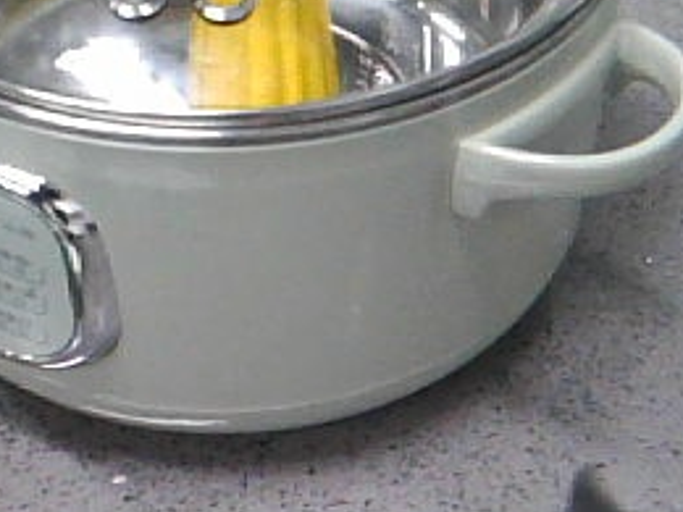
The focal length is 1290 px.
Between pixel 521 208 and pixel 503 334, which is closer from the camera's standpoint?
pixel 521 208

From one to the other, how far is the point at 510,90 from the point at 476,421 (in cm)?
12.9

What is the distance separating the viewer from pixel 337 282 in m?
0.342

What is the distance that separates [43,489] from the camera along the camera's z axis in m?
0.390

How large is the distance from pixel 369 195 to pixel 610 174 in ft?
0.191

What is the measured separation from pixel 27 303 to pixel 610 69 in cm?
17.2

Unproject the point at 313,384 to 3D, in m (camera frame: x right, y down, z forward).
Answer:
(-0.008, 0.037, 0.369)

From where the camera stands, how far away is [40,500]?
1.273 feet

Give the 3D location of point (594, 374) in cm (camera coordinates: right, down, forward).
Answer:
(8.2, 3.9, 43.7)

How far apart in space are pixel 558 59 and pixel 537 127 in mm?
18

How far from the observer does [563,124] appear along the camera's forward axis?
352 millimetres

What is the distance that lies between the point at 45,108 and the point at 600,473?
20.7 centimetres

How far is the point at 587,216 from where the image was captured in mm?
490

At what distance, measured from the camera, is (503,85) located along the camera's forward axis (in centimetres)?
32.8

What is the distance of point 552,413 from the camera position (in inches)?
16.71

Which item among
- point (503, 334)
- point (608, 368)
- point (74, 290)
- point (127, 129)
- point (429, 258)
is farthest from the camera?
point (608, 368)

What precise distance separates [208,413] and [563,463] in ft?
0.375

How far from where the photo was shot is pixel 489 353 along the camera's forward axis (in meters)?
0.441

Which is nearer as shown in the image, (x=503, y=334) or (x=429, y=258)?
(x=429, y=258)

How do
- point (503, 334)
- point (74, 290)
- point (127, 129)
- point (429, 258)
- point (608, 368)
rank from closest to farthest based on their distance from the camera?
1. point (127, 129)
2. point (74, 290)
3. point (429, 258)
4. point (503, 334)
5. point (608, 368)

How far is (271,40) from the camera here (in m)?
0.396

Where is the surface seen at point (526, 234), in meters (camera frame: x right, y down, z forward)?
(0.052, -0.006, 0.376)

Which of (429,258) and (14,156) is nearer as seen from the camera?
(14,156)
